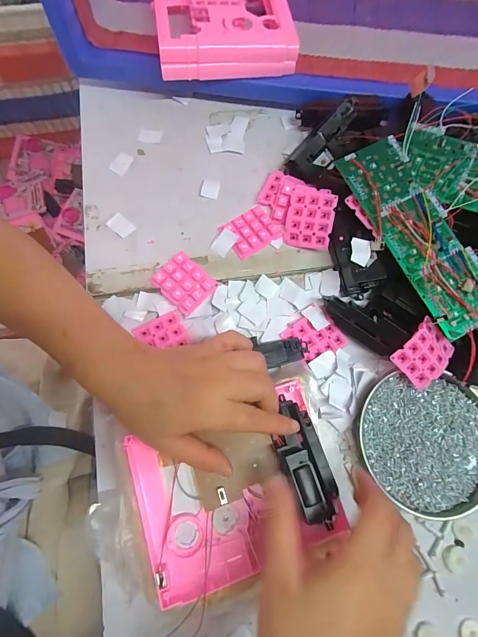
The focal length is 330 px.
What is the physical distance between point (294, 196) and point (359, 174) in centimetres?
7.0

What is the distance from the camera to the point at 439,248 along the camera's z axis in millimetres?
330

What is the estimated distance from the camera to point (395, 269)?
1.113 feet

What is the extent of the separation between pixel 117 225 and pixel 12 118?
1.070 metres

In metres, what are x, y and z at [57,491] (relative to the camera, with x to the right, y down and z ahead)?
(-0.197, 0.188, 0.353)

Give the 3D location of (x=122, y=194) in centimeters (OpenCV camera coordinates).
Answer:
(-14.0, -14.8, 38.9)

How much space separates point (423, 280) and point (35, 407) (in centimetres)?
44.5

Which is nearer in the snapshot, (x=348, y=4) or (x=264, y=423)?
(x=264, y=423)

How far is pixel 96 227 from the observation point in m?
0.372

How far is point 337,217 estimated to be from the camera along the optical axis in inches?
13.95

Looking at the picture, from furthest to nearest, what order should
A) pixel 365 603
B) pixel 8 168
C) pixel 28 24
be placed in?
pixel 8 168
pixel 28 24
pixel 365 603

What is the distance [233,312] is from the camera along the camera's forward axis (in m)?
0.355

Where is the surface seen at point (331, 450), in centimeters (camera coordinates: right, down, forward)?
(9.2, 13.2, 32.4)

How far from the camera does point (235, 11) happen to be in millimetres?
390

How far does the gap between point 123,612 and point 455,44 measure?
2.452 ft

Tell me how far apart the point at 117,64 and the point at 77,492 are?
20.61 inches

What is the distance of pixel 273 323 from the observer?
1.169 feet

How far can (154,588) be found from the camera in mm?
262

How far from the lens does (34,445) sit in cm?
33.5

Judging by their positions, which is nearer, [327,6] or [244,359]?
[244,359]

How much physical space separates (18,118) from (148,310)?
1.153m

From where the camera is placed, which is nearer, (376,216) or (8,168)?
(376,216)

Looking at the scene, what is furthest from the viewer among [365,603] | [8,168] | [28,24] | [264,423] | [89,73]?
[8,168]
